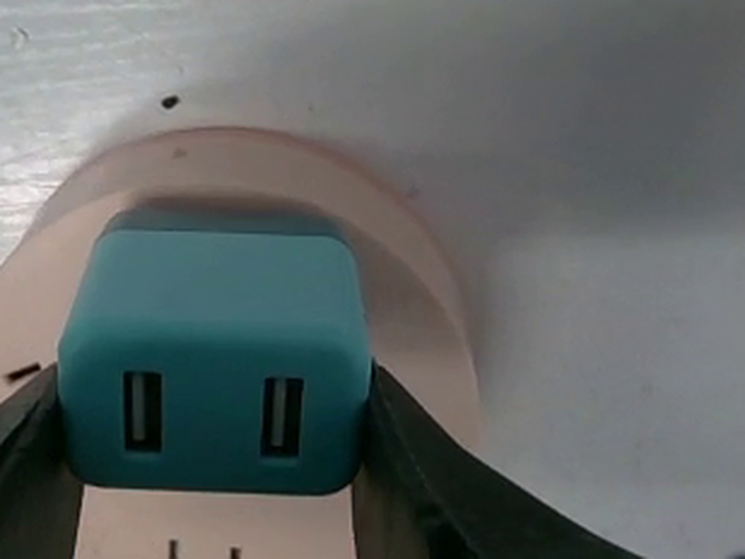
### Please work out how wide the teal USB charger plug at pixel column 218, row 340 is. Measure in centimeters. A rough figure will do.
4

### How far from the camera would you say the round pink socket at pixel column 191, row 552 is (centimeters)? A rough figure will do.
19

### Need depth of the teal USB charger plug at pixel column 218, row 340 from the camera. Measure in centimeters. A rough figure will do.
12

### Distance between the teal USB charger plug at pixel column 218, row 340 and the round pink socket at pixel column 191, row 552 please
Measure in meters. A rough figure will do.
0.08

